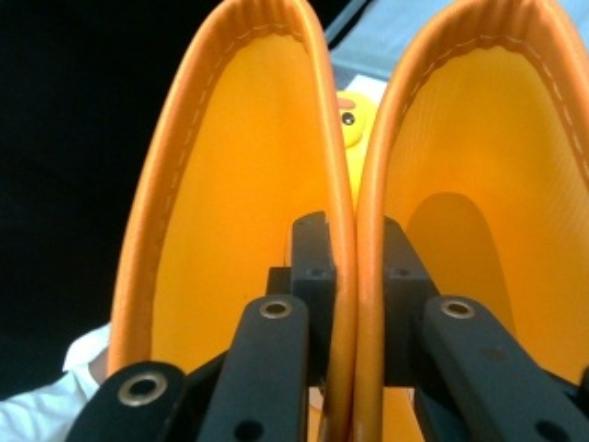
> How distant is point (146, 131) from point (127, 32)?
a) 0.442 m
b) 0.681 m
c) 0.186 m
d) 0.287 m
d
> depth from camera for point (94, 275)
a) 1.405 m
b) 2.674 m
a
> Say whether point (170, 70) is located less than 0.6 m from the camera that shot this.
a) No
b) Yes
a
> What's farther from the viewpoint: point (363, 65) or point (127, 32)?
a) point (127, 32)
b) point (363, 65)
a
> Please determine how far apart point (170, 70) and point (28, 420) are.
a) 0.571 m
b) 0.328 m
c) 0.993 m
d) 0.188 m
c
> Tell me the distance from the camera to point (28, 420).
a) 1.114 m
b) 0.521 m
b
